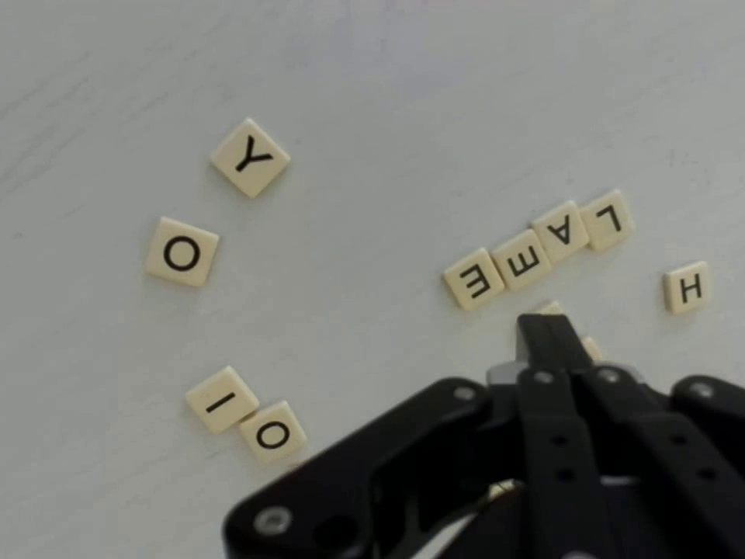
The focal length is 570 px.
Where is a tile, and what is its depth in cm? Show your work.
Location: (561, 233)
Edge pixels: (550, 210), (574, 252)
Span in the image = sqrt((574 - 550)**2 + (252 - 210)**2) = 48 px
True span ~ 1.9 cm
Depth = focal length * true span / span in the image = 570 * 1.9 / 48 = 22.6 cm
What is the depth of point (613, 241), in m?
0.226
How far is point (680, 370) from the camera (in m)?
0.254
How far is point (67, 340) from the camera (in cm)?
18.6
